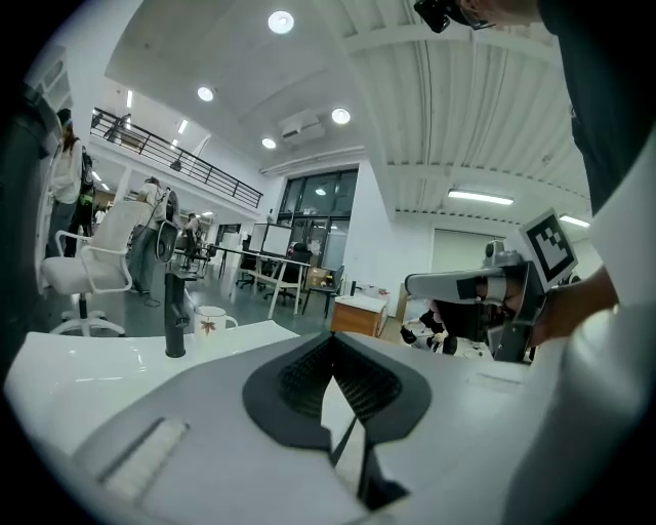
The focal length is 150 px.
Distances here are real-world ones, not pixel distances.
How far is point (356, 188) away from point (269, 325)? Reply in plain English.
4.78 m
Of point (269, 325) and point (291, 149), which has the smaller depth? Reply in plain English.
Point (269, 325) is closer.
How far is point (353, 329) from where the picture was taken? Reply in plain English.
Roughly 1.22 m from the viewpoint.
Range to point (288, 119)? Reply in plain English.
Approximately 3.71 m.
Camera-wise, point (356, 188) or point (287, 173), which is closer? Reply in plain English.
Point (356, 188) sits closer.
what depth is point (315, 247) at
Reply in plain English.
Looks like 5.14 m.
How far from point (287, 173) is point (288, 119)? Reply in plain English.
Just about 2.24 m.
